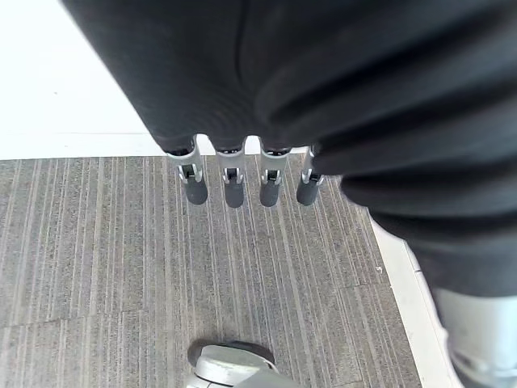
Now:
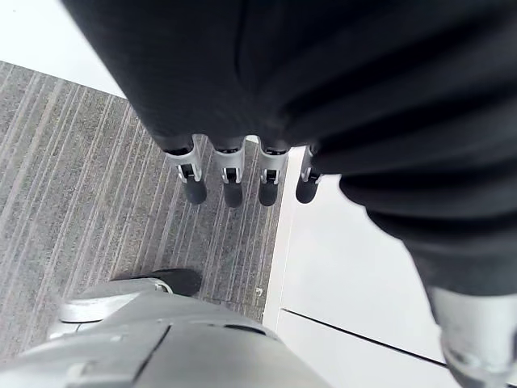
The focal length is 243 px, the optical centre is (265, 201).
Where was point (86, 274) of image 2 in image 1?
[244, 299]
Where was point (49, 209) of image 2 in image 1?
[197, 258]
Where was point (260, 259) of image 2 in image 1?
[367, 243]
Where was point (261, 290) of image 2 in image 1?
[380, 268]
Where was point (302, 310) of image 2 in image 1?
hidden
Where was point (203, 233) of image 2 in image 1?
[313, 237]
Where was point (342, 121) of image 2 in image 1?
on the gripper
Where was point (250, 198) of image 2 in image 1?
[336, 196]
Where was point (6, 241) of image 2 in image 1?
[176, 294]
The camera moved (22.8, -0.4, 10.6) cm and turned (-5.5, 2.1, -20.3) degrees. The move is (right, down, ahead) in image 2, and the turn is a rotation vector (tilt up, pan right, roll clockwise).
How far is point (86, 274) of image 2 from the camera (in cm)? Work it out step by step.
Same point in image 1: (244, 299)
Lens distortion: small
Without the rotation = (244, 299) rotated by (5.5, -2.1, 20.3) degrees = (208, 259)
Parallax in x = 208 - 86 = 122 px
Pixels from centre = 208 - 265 = -57 px
Depth = (focal length * move right - pixels from centre * move ahead) / parallax = (243 * 22.8 - (-57) * 10.6) / 122 = (5540.4 - (-604.2)) / 122 = 6144.6 / 122 = 50.4 cm
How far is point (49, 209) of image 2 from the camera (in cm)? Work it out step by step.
Same point in image 1: (197, 258)
Lens distortion: small
Without the rotation = (197, 258) rotated by (5.5, -2.1, 20.3) degrees = (177, 206)
Parallax in x = 177 - 49 = 128 px
Pixels from centre = 177 - 265 = -88 px
Depth = (focal length * move right - pixels from centre * move ahead) / parallax = (243 * 22.8 - (-88) * 10.6) / 128 = (5540.4 - (-932.8)) / 128 = 6473.2 / 128 = 50.6 cm
